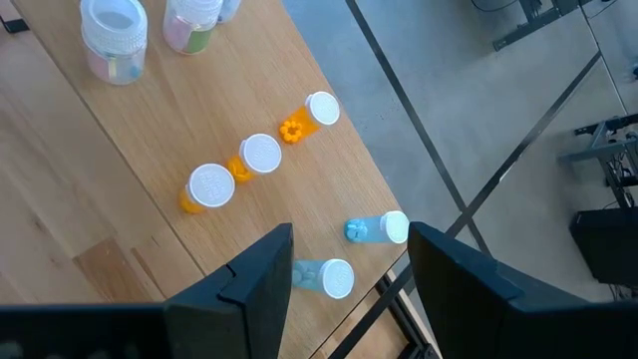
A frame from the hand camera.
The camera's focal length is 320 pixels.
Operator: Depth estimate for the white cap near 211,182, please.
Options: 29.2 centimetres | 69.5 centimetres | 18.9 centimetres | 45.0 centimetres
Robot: 18.9 centimetres
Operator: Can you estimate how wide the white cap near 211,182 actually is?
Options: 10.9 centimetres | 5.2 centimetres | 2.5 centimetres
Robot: 2.5 centimetres
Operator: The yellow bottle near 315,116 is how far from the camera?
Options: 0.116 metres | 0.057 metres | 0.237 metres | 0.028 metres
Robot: 0.237 metres
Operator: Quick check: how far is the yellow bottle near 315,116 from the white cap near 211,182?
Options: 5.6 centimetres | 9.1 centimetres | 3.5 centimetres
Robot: 9.1 centimetres
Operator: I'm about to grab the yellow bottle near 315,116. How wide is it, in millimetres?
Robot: 22 millimetres.
